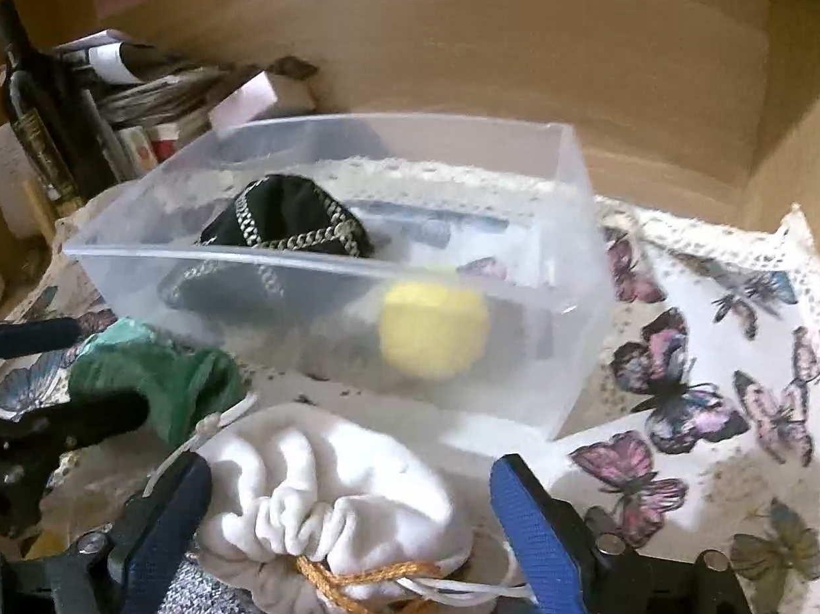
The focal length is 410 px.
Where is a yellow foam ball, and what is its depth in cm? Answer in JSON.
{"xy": [431, 326], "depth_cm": 13.4}
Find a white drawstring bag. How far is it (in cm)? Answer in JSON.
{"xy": [306, 482], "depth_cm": 10.5}
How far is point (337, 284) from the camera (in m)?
0.13
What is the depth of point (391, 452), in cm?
11.3
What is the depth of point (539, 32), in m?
0.23
